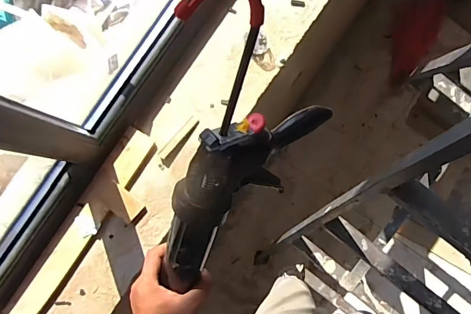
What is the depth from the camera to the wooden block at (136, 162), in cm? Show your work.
Edge pixels: (146, 134), (120, 185)
Actual size parallel to the image plane ≈ 13.6 cm
Size in the image = √((146 − 120)² + (185 − 134)²) = 57 px
Focal length ≈ 390 px
Distance from the camera = focal length × actual size / size in the image = 390 × 13.6 / 57 = 93.1 cm
